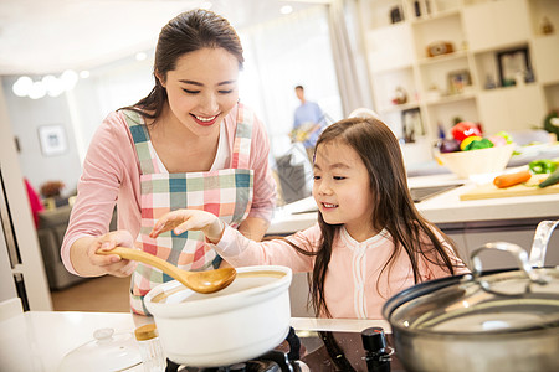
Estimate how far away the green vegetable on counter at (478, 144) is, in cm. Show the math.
Edge pixels: (462, 148), (494, 145)
True size ≈ 11.3 cm
Apparent size = √((494 - 462)² + (148 - 145)²) = 32 px
Focal length ≈ 590 px
Depth = focal length × true size / apparent size = 590 × 11.3 / 32 = 208.3 cm
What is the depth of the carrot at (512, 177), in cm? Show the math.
Edge pixels: (493, 184), (531, 173)
True size ≈ 11.6 cm
Apparent size = √((531 - 493)² + (184 - 173)²) = 40 px
Depth = focal length × true size / apparent size = 590 × 11.6 / 40 = 171.1 cm
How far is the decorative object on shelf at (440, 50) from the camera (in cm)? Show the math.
Edge pixels: (426, 51), (454, 45)
True size ≈ 30.2 cm
Apparent size = √((454 - 426)² + (51 - 45)²) = 29 px
Depth = focal length × true size / apparent size = 590 × 30.2 / 29 = 614.4 cm
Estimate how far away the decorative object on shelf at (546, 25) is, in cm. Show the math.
Edge pixels: (544, 16), (544, 35)
True size ≈ 17.9 cm
Apparent size = 35 - 16 = 19 px
Depth = focal length × true size / apparent size = 590 × 17.9 / 19 = 555.8 cm
